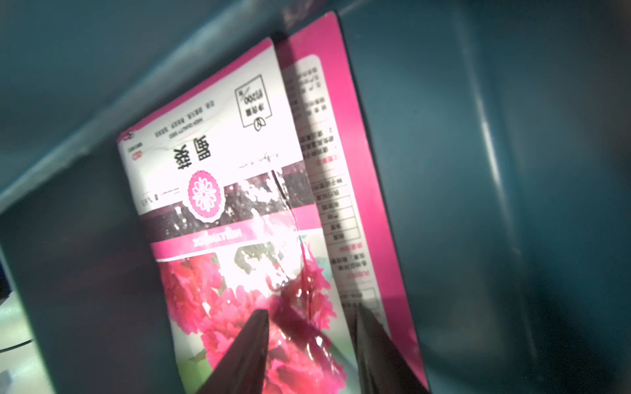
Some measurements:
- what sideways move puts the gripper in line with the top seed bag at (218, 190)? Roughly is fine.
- left: 0.04 metres
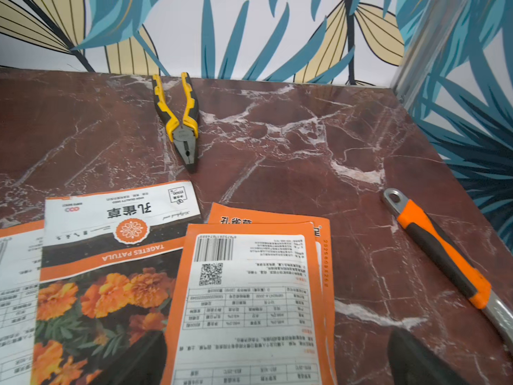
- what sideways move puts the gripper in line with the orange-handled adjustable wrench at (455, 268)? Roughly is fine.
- right: 0.15 metres
